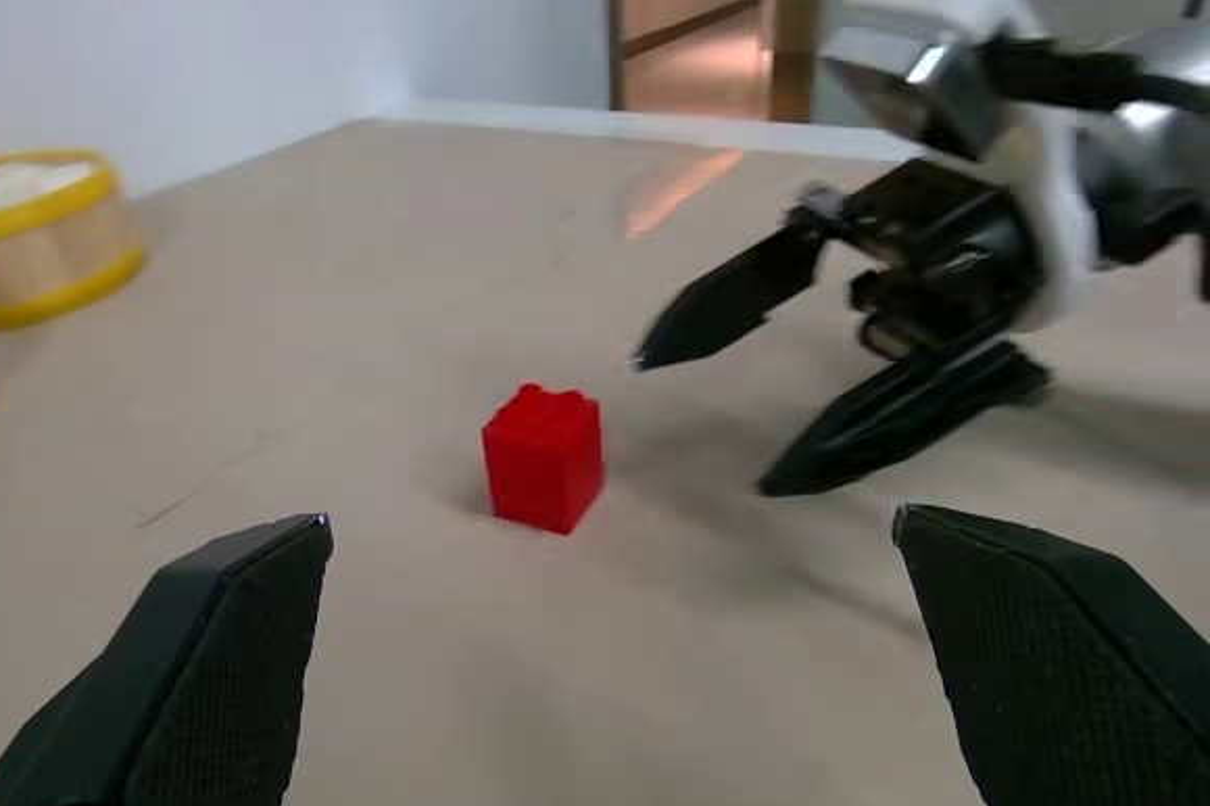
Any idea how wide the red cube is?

roughly 0.040 meters

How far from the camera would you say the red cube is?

0.262 meters.

